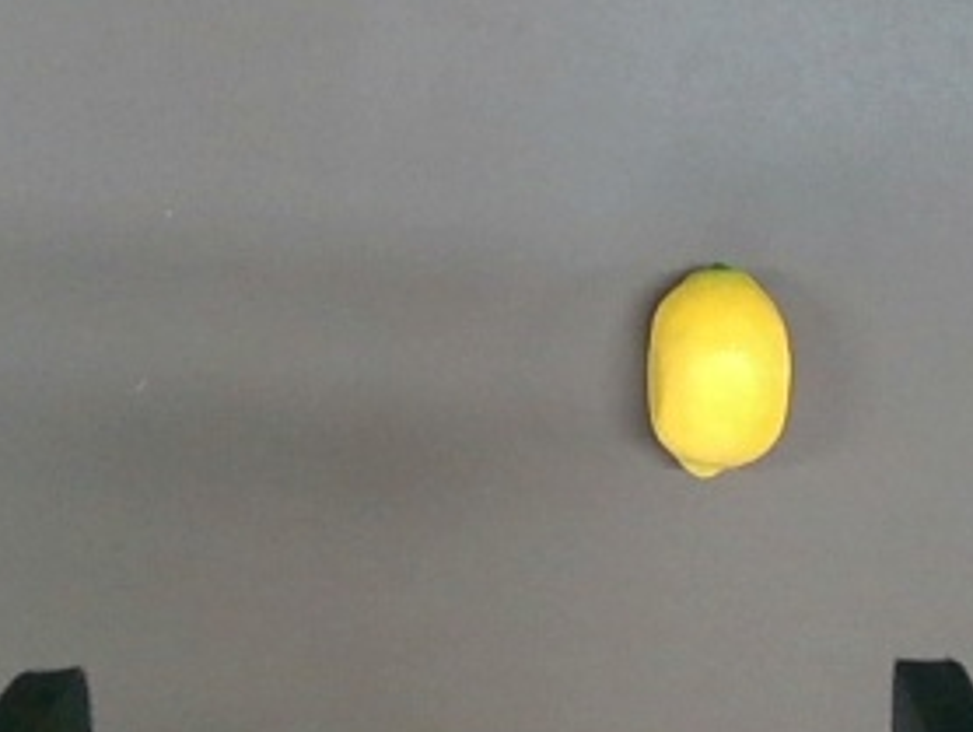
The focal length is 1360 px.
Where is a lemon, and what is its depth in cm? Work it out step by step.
Location: (719, 373)
Opposite edges: (719, 267), (719, 471)
Size in the image = 471 − 267 = 204 px
Real size ≈ 8.6 cm
Distance = focal length × real size ÷ size in the image = 1360 × 8.6 ÷ 204 = 57.3 cm
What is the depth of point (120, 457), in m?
0.635
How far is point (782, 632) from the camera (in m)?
0.636
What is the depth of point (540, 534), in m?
0.634
